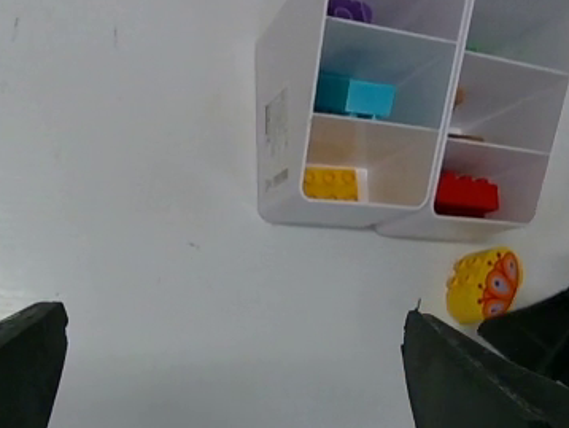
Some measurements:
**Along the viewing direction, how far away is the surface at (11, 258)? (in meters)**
0.373m

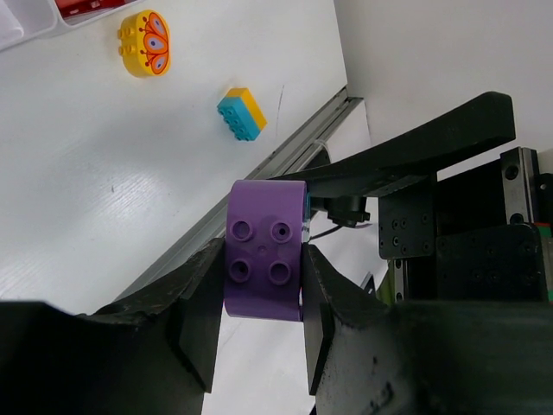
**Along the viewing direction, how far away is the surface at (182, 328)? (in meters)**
0.076m

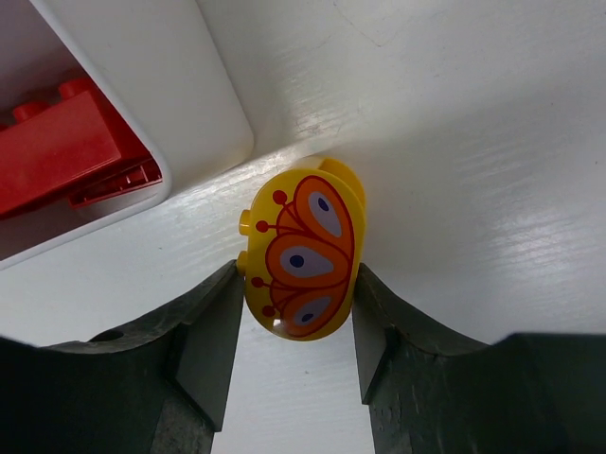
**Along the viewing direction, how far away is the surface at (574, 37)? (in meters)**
0.121m

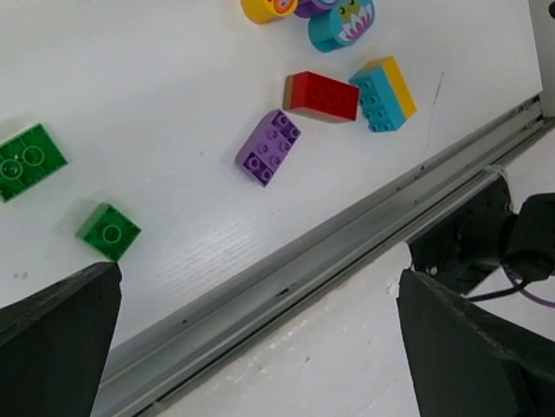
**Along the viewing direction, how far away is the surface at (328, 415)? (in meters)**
0.522m

